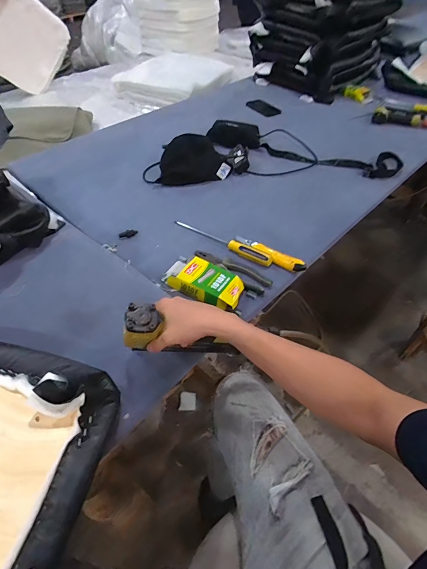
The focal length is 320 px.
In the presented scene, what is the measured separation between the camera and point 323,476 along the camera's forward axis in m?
0.535

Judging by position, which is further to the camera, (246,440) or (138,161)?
(138,161)

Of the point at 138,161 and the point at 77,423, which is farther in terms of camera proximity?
the point at 138,161

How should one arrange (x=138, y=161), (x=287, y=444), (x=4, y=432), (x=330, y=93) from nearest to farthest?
(x=4, y=432)
(x=287, y=444)
(x=138, y=161)
(x=330, y=93)

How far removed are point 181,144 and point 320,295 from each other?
1.269 metres

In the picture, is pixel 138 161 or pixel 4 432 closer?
pixel 4 432

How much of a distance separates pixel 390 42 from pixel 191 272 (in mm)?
2202

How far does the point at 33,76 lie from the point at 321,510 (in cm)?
245.8

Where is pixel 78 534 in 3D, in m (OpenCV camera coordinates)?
(-0.369, 0.681, 0.880)

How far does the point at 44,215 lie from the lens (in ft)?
2.389

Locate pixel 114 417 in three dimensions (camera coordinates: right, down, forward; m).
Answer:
(-0.151, 0.202, 0.491)

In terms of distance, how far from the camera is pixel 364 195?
36.34 inches

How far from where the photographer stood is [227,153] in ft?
3.433

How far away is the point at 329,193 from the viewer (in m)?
0.933

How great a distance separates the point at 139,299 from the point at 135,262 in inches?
4.78

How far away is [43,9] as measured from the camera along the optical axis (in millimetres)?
1745

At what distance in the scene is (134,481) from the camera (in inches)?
41.52

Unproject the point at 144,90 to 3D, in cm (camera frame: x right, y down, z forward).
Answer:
(-37.1, -104.1, 173.0)

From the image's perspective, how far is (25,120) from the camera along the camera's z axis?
4.493ft

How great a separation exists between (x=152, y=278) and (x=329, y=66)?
1.356m

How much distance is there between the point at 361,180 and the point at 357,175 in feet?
0.080

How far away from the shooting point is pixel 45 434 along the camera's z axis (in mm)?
459

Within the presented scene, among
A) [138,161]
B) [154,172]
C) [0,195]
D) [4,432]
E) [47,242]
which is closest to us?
[4,432]
